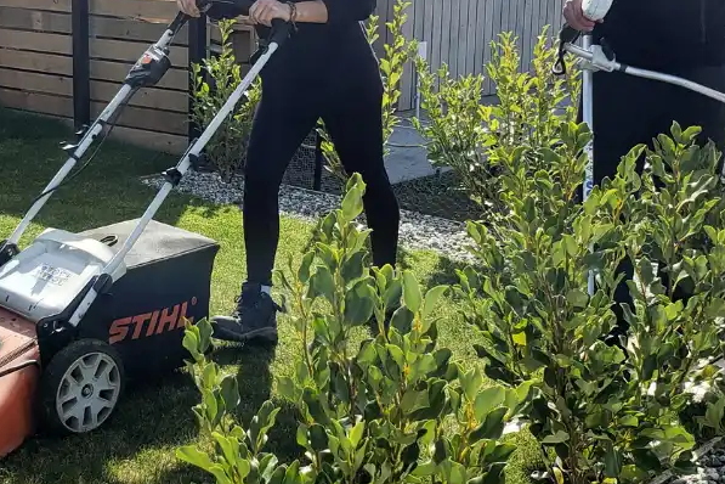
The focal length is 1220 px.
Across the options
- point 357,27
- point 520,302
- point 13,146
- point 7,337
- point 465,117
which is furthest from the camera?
point 13,146

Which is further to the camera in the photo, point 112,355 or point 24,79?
point 24,79

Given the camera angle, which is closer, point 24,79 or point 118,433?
point 118,433

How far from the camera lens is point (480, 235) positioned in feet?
8.44

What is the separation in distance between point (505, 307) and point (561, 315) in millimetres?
132

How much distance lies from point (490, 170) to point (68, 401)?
3103 mm

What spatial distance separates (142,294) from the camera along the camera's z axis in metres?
3.83

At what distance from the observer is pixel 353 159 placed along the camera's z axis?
14.6ft

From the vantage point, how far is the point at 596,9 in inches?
130

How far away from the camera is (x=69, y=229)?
19.0 feet

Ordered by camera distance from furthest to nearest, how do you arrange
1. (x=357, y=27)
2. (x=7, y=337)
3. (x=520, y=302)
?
(x=357, y=27) > (x=7, y=337) > (x=520, y=302)

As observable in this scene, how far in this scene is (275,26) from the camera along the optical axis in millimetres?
4039

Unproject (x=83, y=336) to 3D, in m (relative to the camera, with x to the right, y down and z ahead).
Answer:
(-0.84, 0.28, 3.66)

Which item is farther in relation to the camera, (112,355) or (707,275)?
(112,355)

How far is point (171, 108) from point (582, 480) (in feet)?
18.0

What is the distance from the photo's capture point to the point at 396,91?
21.5 feet

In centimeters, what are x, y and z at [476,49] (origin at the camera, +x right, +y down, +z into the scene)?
(95, -161, 1018)

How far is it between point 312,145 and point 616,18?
14.3 ft

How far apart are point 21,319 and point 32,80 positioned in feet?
16.7

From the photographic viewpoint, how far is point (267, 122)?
4.31m

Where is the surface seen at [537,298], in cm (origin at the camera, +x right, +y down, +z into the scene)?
(34, 11, 237)

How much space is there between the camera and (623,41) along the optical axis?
154 inches

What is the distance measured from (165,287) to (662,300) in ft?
6.04
